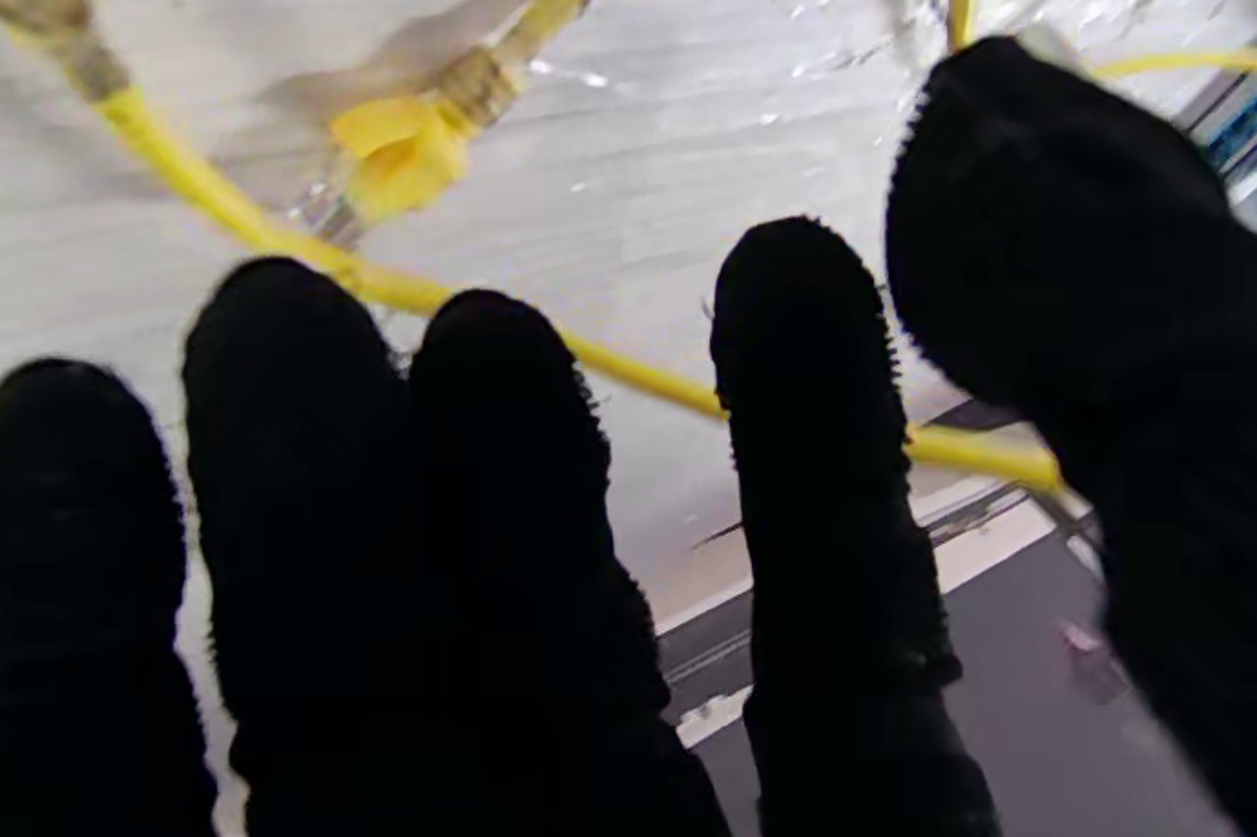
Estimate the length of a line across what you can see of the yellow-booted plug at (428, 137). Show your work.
True size ≈ 3.0 cm
Edge pixels: (346, 177), (517, 94)
Apparent size = √((517 − 346)² + (177 − 94)²) = 190 px
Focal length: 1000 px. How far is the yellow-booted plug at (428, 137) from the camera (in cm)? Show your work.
Depth = focal length × true size ÷ apparent size = 1000 × 3.0 ÷ 190 = 15.8 cm
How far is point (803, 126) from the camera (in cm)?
23.8
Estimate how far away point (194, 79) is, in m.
0.123
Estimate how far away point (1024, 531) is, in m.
0.775
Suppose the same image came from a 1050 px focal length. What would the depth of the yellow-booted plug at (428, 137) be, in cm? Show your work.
Depth = focal length × true size ÷ apparent size = 1050 × 3.0 ÷ 190 = 16.6 cm
